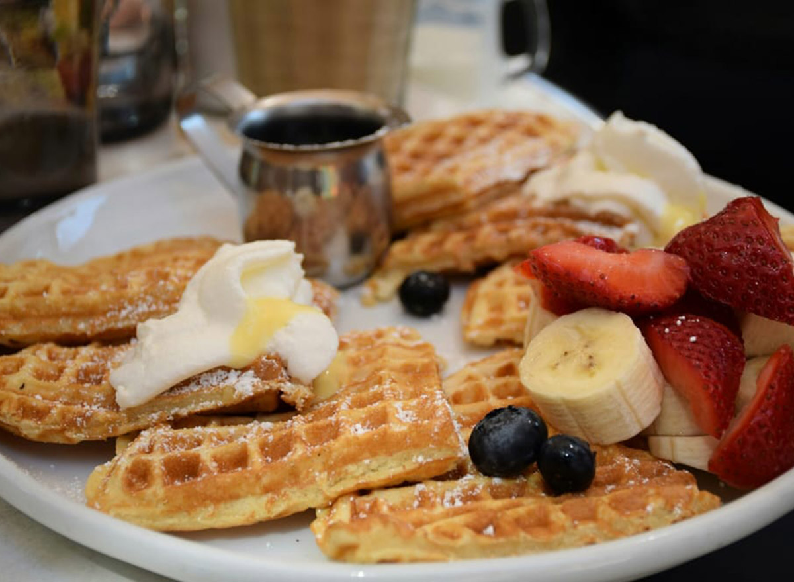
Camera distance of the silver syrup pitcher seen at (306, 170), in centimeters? About 39.4 centimeters
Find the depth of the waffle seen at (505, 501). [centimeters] About 29.6 centimeters
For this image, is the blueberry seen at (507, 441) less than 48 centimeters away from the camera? Yes
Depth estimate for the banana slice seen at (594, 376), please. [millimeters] About 313 millimeters
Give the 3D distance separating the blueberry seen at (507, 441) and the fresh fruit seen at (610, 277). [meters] About 0.050 meters
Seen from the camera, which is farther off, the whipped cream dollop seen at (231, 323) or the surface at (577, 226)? The surface at (577, 226)
